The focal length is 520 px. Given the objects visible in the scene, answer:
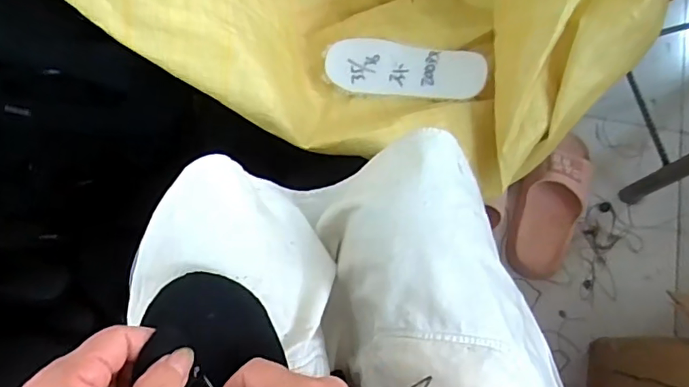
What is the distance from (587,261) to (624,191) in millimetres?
139

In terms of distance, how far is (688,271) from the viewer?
0.854 metres

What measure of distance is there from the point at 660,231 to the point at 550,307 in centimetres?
23.6

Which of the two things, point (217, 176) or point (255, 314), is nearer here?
point (255, 314)

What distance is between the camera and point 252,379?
304 millimetres

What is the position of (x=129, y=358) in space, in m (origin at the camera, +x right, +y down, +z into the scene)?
(-0.124, 0.095, 0.301)

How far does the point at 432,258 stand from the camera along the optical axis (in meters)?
0.387

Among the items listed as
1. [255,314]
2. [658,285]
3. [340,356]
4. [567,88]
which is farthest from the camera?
[658,285]

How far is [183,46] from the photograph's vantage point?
1.804 ft

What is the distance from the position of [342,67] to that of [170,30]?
208 mm

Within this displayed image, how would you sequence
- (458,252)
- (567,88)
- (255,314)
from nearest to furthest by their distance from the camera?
(255,314), (458,252), (567,88)

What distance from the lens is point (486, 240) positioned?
0.414m

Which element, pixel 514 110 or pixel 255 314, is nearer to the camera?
pixel 255 314

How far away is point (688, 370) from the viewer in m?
0.542

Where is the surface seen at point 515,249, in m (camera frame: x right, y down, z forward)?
(0.274, 0.090, 0.837)

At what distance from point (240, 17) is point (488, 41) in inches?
11.43

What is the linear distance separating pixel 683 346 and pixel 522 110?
31.0 centimetres

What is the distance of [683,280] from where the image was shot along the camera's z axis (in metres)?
0.850

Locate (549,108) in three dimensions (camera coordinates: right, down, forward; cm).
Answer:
(21.7, -9.1, 55.4)

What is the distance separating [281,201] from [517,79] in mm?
280

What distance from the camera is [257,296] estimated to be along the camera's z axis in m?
0.366

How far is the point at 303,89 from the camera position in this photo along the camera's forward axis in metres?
0.634

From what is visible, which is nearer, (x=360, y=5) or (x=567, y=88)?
(x=567, y=88)
